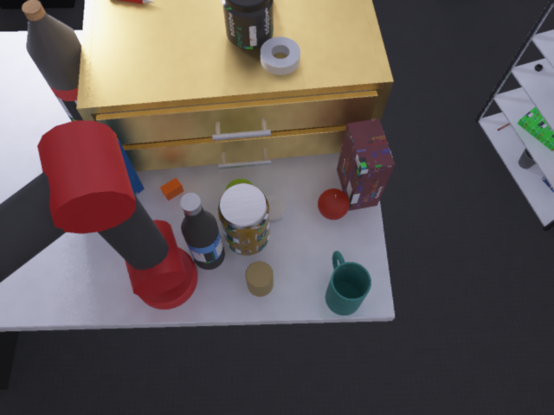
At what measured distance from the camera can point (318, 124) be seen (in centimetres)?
91.3

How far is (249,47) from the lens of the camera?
861 millimetres

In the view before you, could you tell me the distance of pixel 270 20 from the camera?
834 mm

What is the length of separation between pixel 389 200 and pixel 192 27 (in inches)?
52.05

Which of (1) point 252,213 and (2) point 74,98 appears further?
(2) point 74,98

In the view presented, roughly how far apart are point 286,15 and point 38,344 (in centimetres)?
149.8

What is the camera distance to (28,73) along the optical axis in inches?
44.25

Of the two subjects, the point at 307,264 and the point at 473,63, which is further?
the point at 473,63

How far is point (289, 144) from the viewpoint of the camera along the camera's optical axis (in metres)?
0.964

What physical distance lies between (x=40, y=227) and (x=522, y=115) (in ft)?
6.491

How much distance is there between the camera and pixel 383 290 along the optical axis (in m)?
0.906

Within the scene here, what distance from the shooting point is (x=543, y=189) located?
203.9cm

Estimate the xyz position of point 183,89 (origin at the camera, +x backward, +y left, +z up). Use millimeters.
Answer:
(-832, 160, 201)

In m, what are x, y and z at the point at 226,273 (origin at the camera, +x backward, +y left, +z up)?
(-0.920, 0.095, -0.124)

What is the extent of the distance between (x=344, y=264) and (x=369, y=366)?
105.8 cm

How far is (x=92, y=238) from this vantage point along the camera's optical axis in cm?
95.0

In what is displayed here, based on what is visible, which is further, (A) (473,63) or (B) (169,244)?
(A) (473,63)
